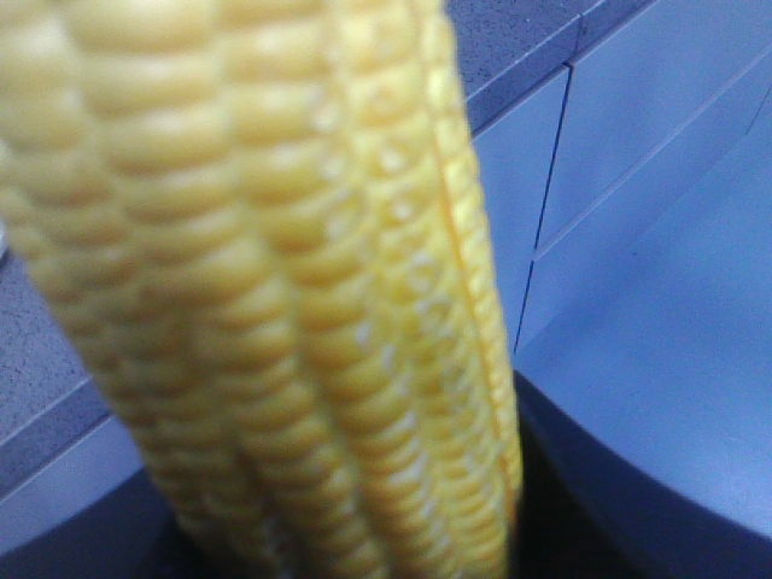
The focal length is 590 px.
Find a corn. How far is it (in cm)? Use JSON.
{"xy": [243, 196], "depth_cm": 5.5}
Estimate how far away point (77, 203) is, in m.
0.055
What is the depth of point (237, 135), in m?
0.053
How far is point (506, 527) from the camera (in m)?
0.083
